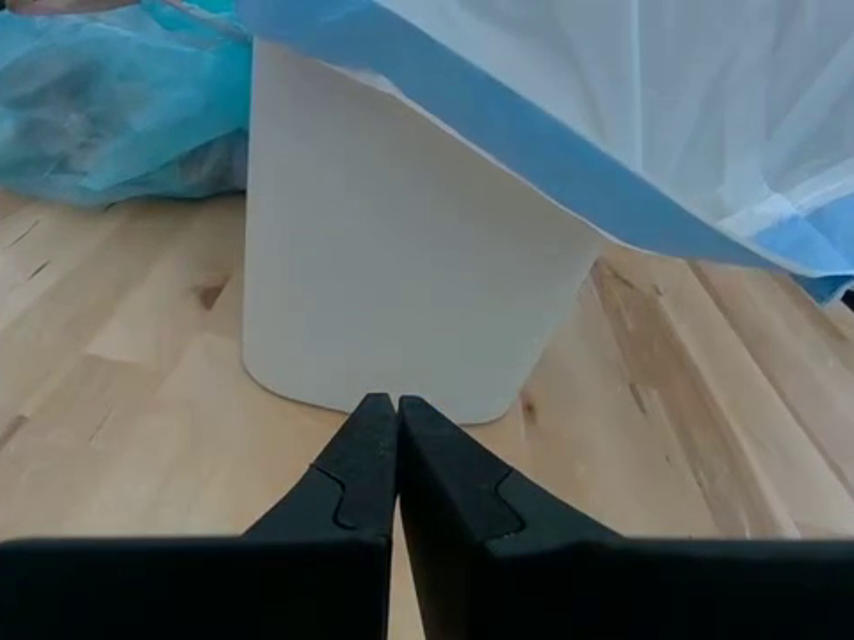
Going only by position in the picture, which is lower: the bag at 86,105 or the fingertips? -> the fingertips
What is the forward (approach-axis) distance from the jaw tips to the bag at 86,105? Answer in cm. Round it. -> 30 centimeters
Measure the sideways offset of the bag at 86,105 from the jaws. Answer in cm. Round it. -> left 18 centimeters
